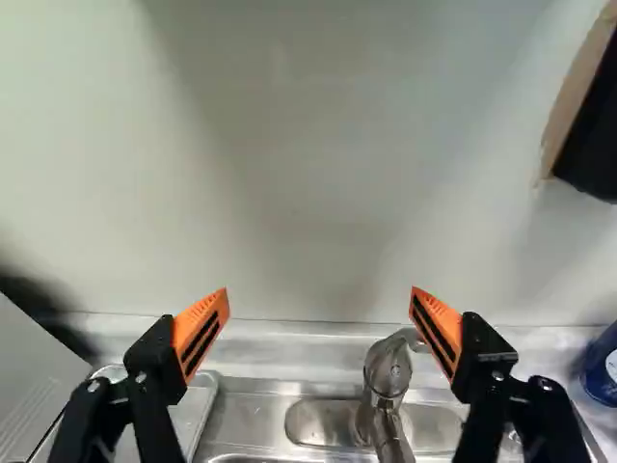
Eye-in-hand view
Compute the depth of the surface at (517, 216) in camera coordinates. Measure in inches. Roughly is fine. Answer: 9 in
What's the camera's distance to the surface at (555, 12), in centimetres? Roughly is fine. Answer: 14 cm
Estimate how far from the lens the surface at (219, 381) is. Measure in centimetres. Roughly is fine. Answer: 40 cm
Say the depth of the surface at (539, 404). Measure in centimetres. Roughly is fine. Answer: 9 cm
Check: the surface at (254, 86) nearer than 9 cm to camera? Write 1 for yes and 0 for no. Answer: 0
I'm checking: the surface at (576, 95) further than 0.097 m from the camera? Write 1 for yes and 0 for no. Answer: 1
